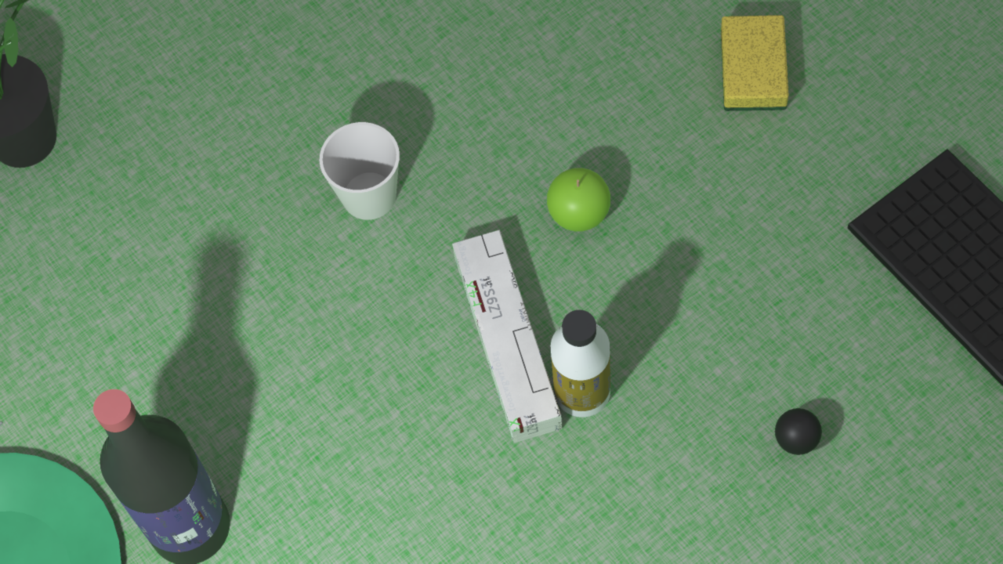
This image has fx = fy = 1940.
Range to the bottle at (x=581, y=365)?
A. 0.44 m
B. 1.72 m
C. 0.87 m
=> B. 1.72 m
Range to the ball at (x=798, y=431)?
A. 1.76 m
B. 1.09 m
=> A. 1.76 m
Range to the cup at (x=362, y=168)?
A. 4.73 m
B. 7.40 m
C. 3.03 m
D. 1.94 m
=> D. 1.94 m
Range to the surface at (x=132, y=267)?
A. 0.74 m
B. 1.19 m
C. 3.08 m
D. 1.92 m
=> D. 1.92 m
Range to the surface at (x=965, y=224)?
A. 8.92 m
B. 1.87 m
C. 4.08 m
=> B. 1.87 m
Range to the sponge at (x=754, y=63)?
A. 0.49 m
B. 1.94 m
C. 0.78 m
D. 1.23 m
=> B. 1.94 m
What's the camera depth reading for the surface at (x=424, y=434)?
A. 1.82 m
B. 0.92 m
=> A. 1.82 m
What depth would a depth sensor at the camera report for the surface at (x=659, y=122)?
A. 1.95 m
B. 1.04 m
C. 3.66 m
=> A. 1.95 m
